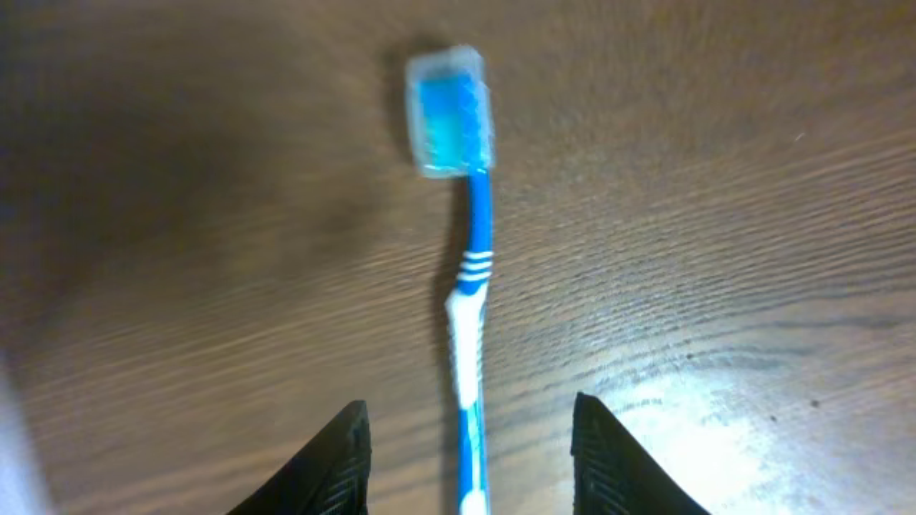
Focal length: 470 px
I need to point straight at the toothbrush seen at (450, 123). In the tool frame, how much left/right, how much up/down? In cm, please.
left: 0.2 / up: 4.9
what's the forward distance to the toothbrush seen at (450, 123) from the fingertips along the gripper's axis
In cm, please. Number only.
7.7
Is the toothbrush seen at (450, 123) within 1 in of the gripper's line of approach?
no
